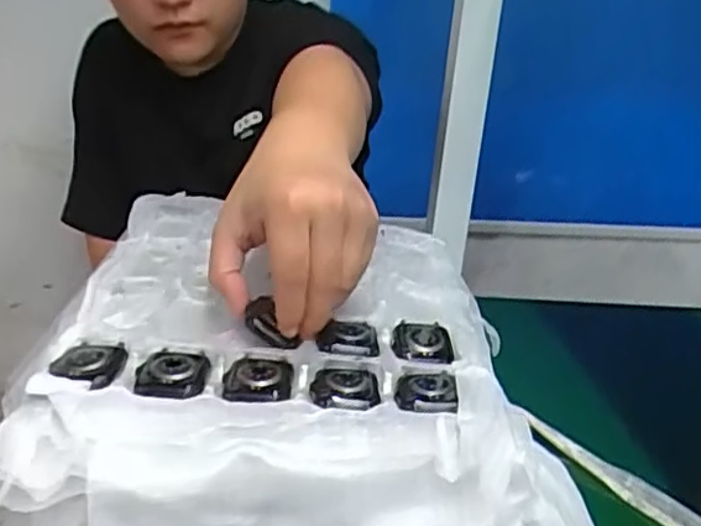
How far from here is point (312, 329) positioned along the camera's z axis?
45.7cm

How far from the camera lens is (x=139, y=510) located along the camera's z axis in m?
0.378

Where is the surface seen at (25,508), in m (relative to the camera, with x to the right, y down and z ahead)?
(-0.160, 0.120, 0.368)

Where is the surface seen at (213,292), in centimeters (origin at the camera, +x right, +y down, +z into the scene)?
(-9.0, 1.9, 48.9)

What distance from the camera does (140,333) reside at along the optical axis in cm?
45.6

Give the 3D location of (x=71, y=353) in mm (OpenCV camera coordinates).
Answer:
(-157, 51, 423)

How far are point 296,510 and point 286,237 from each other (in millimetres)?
146

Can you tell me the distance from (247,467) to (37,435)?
0.108 meters

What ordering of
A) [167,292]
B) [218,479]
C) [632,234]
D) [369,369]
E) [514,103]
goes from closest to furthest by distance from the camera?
[218,479] < [369,369] < [167,292] < [514,103] < [632,234]

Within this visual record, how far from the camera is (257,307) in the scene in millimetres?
458

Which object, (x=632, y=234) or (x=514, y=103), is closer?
(x=514, y=103)

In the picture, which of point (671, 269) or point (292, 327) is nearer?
point (292, 327)

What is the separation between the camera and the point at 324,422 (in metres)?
0.395

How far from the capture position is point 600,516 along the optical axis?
0.558m

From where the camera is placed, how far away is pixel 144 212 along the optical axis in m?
0.648

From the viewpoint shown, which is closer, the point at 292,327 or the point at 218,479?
the point at 218,479

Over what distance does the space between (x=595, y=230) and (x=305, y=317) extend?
1103mm

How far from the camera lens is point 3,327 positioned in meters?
1.502

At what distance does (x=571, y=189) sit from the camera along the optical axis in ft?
4.795

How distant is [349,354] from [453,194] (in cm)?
36.8

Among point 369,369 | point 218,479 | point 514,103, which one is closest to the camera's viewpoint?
point 218,479

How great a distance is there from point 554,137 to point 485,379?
1032 millimetres

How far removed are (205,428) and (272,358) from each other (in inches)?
2.78
